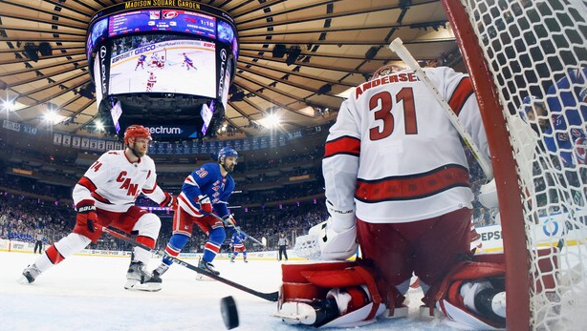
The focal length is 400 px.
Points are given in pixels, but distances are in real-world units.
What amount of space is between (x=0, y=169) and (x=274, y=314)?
31972 mm

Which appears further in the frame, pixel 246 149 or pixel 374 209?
pixel 246 149

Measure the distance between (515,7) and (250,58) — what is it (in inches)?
466

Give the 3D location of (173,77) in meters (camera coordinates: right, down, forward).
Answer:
(-2.82, -2.07, 9.28)

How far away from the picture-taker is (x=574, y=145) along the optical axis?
107 centimetres

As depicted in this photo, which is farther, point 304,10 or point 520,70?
point 304,10

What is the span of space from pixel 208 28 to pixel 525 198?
9.72m

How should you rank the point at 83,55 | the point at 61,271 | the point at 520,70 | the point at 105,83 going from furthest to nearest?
1. the point at 83,55
2. the point at 105,83
3. the point at 61,271
4. the point at 520,70

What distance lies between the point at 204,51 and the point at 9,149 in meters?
24.2

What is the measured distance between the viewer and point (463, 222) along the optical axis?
74.2 inches

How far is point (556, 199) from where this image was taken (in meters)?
1.10

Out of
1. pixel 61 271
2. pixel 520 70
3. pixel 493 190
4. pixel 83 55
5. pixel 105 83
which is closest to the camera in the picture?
pixel 520 70

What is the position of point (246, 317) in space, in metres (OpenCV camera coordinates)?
(-0.25, 0.80, 2.08)

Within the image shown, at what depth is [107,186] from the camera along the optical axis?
13.0ft

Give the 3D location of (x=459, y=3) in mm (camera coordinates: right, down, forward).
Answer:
(481, -472, 1153)

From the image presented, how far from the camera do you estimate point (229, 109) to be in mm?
17486

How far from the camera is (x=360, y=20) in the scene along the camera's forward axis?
10.7m

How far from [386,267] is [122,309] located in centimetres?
150

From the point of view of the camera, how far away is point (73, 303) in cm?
244

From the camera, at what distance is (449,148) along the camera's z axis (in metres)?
1.91

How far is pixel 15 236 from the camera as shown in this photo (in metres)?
17.9

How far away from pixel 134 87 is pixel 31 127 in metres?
21.6

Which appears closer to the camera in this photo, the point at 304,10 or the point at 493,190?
the point at 493,190
